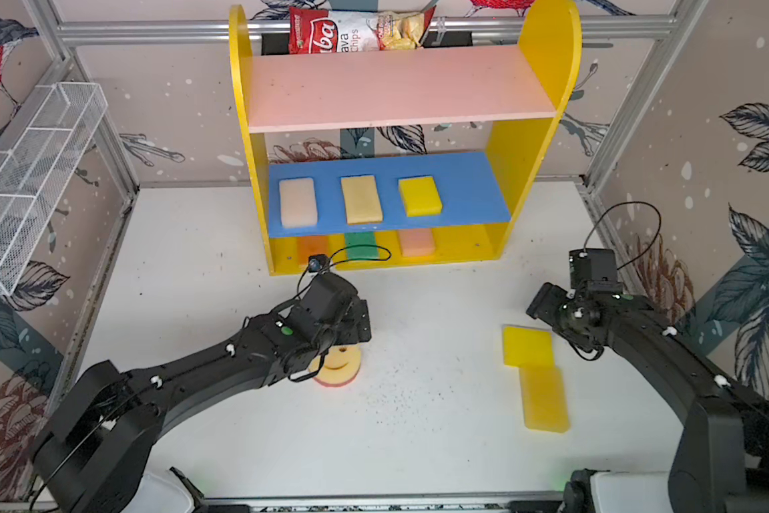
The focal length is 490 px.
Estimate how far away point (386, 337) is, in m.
0.978
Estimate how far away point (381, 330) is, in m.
0.974
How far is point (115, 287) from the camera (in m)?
1.057
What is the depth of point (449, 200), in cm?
98.2
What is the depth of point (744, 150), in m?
0.794
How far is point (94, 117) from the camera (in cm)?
94.6
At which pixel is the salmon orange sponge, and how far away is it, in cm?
(415, 242), 106.7 cm
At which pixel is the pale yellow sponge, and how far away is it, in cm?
(363, 204), 98.0 cm
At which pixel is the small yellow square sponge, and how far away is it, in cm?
(420, 195), 99.7 cm
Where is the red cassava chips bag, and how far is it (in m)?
(311, 30), 0.879 m
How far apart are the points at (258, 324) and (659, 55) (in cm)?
96.4
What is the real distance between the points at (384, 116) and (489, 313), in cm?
49.1
